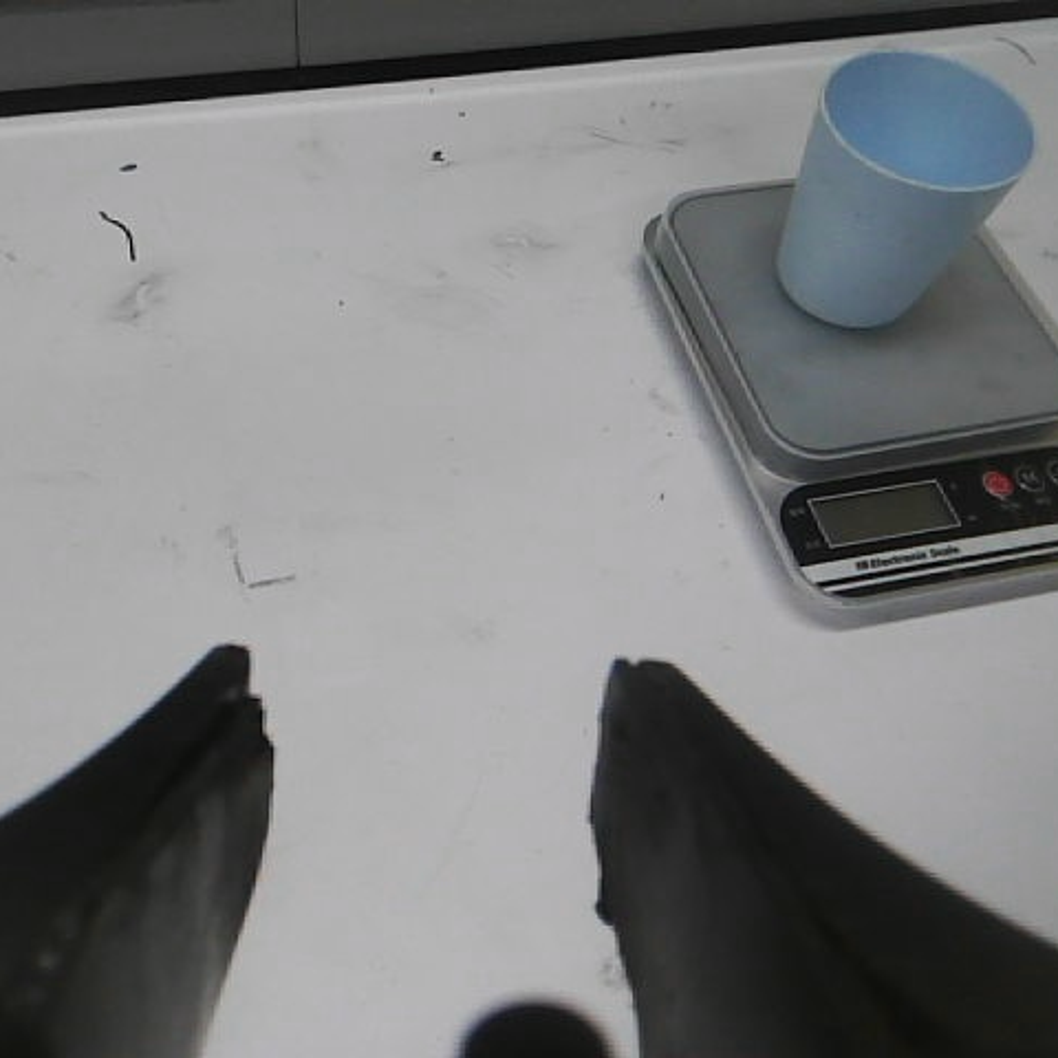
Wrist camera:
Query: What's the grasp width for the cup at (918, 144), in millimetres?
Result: 66 millimetres
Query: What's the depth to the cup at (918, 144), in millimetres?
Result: 408 millimetres
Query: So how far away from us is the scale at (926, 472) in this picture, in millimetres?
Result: 415 millimetres
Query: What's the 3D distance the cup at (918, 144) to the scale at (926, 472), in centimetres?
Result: 12.3 centimetres
